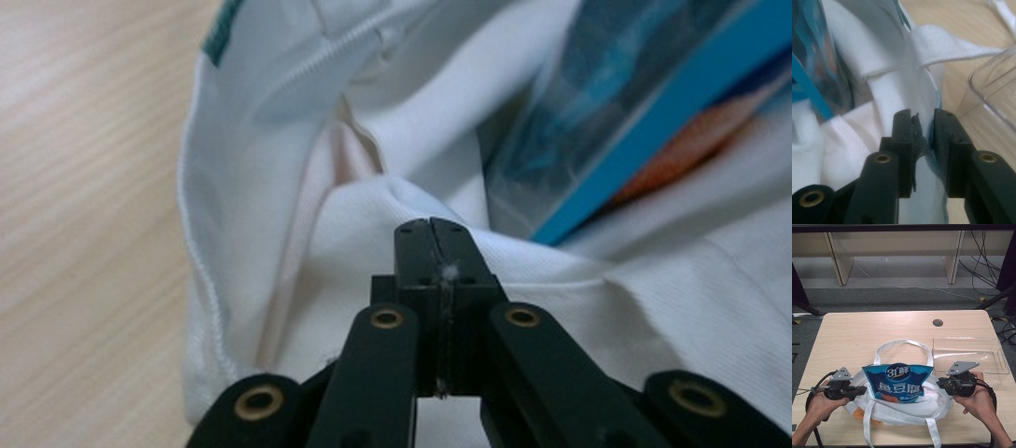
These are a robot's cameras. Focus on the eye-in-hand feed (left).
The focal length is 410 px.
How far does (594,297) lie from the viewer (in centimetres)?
9.8

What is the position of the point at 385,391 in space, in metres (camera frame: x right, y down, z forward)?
(-0.001, 0.023, 0.056)

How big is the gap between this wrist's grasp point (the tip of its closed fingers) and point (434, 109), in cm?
6.5

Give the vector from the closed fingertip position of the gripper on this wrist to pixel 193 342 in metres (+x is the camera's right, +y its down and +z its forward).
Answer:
(-0.081, 0.034, 0.028)

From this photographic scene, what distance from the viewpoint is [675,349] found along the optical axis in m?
0.090

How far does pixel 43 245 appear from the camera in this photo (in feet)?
0.521

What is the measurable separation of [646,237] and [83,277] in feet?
0.647

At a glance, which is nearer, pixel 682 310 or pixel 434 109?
pixel 682 310

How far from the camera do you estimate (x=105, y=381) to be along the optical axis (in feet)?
0.460

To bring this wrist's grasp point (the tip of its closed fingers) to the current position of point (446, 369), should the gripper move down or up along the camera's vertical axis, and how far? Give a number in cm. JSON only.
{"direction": "down", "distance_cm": 2.2}

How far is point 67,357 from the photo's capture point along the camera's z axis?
0.142 meters

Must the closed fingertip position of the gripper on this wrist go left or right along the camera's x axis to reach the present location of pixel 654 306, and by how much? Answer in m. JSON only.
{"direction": "right", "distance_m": 0.049}

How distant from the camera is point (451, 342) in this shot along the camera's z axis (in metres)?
0.080

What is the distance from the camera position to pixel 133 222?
168mm

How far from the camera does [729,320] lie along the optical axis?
9.0 centimetres

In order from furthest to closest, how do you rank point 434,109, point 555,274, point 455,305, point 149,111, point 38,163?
point 149,111
point 38,163
point 434,109
point 555,274
point 455,305

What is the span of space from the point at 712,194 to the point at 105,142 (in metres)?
0.232

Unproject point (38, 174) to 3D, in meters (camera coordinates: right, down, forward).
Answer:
(-0.153, -0.021, 0.172)

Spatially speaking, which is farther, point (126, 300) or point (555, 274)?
point (126, 300)

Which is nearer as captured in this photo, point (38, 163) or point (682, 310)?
point (682, 310)

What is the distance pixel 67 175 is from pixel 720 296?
23.4 cm

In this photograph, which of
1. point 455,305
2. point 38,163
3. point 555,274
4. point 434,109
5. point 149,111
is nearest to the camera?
point 455,305

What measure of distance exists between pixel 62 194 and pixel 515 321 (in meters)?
0.191

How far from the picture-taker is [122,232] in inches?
6.54

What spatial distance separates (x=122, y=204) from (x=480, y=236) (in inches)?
6.02

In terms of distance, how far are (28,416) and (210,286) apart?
71mm

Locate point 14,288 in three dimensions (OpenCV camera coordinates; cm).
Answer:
(-14.2, 2.4, 15.0)
